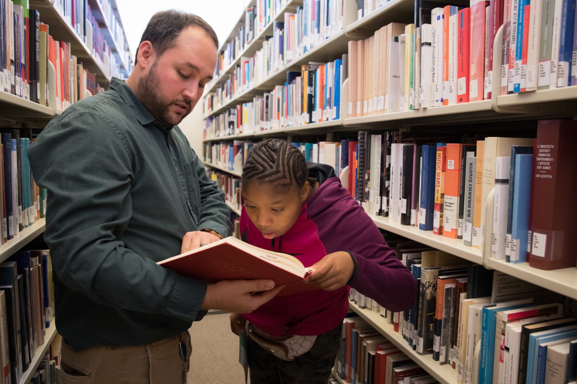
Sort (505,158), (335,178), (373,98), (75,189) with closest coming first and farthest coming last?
(75,189) → (505,158) → (335,178) → (373,98)

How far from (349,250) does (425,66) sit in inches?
25.8

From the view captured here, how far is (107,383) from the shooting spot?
3.24 ft

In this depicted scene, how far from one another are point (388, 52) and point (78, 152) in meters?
1.15

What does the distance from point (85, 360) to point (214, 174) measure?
5.01 metres

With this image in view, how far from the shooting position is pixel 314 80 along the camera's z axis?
7.51 feet

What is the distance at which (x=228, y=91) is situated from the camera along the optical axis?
17.2 ft

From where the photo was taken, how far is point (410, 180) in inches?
55.5

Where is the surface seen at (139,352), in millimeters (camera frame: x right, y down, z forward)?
(-376, 407, 1000)

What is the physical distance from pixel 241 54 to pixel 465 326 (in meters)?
3.83

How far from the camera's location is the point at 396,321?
4.81ft

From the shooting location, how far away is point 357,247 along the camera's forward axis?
109cm

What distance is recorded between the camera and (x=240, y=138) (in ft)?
16.6

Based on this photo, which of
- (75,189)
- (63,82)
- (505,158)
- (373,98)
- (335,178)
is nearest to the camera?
(75,189)

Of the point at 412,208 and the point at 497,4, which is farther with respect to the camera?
the point at 412,208

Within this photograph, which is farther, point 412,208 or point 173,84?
point 412,208

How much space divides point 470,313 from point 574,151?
506 mm

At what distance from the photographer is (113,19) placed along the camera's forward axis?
4.49m

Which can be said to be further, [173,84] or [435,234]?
[435,234]

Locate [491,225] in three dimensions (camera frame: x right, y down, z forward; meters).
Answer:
(0.51, 0.08, 0.99)

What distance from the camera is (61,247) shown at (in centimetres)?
76

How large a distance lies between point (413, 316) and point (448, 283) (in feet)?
0.64

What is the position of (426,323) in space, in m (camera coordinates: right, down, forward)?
(0.45, 0.43, 1.28)
